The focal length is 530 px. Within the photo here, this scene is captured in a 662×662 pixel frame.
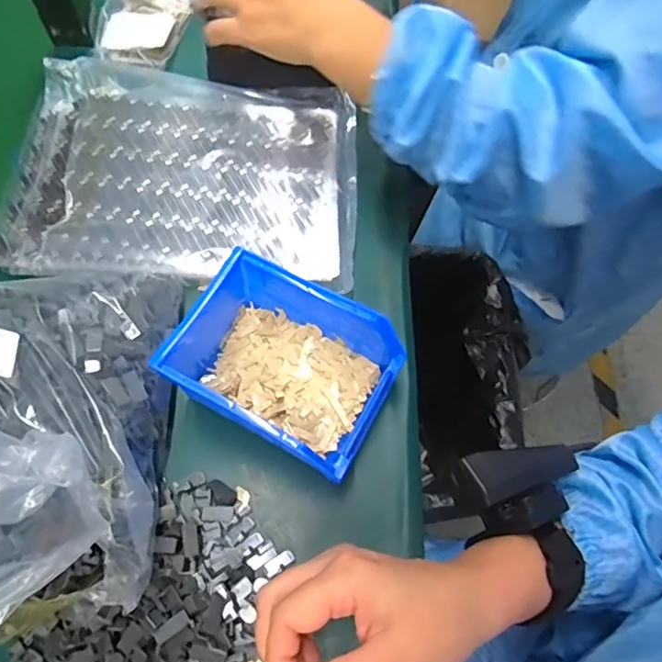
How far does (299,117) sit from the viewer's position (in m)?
0.51

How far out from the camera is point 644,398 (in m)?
1.22

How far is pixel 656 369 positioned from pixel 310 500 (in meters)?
1.19

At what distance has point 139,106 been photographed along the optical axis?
0.51 metres

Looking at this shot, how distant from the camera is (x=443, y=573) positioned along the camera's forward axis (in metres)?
0.26

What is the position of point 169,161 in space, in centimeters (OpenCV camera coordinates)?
(-14.5, -15.2, 47.8)

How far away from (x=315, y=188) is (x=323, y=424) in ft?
0.71

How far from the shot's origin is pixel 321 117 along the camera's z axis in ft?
1.69

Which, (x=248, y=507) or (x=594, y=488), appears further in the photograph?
(x=248, y=507)

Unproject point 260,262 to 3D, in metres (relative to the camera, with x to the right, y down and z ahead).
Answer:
(-0.049, -0.048, 0.369)

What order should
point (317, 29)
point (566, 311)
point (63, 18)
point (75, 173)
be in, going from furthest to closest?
point (566, 311) → point (63, 18) → point (75, 173) → point (317, 29)

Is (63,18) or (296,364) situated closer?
(296,364)

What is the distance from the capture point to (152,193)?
460 mm

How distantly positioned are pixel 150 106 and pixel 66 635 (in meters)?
0.44

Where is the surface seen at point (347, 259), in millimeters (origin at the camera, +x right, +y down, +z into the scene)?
(14, -60, 447)

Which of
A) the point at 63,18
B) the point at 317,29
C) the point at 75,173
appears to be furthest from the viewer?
the point at 63,18

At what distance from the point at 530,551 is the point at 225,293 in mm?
270

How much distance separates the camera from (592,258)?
0.61m

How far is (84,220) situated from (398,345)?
281 millimetres

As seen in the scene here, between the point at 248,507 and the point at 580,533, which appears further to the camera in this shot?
the point at 248,507

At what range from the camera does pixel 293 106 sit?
520 millimetres

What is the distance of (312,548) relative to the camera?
35.1 centimetres

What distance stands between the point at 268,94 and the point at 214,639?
0.47m
